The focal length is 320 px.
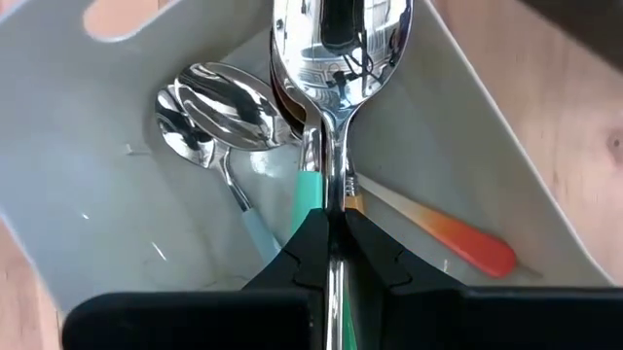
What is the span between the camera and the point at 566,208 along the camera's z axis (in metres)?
0.15

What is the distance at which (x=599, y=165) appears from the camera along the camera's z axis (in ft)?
0.48

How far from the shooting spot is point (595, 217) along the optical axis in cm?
14.6

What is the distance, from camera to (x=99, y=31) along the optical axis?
16.9 cm

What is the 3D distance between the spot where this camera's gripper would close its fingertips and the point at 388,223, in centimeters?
5.4

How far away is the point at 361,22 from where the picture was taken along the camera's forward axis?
0.299 feet

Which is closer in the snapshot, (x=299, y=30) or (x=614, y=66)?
(x=299, y=30)

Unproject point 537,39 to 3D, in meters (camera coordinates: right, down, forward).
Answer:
(0.107, -0.063, 0.146)

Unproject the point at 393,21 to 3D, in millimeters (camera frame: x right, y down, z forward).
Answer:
(24, -44, 91)

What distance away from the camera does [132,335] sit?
1.43 inches

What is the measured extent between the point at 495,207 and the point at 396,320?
0.12m

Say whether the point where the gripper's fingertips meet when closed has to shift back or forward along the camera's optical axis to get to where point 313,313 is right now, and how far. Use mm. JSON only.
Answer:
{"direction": "back", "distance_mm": 73}

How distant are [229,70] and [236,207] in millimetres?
68

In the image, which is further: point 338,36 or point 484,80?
point 484,80

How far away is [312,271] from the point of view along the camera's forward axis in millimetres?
64

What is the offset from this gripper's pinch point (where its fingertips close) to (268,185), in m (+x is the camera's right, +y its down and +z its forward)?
(-0.031, -0.012, 0.053)

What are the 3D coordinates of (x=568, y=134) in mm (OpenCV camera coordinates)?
(122, -18, 146)

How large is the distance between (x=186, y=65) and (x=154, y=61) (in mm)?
16

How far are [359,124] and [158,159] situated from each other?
107mm

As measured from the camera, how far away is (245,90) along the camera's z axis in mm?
153

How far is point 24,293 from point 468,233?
0.803 feet

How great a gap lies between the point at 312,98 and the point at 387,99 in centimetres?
6.8

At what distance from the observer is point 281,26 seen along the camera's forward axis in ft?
0.30

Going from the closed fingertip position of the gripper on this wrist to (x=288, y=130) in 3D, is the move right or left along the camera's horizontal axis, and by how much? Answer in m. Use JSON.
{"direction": "left", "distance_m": 0.020}

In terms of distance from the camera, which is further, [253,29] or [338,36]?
[253,29]
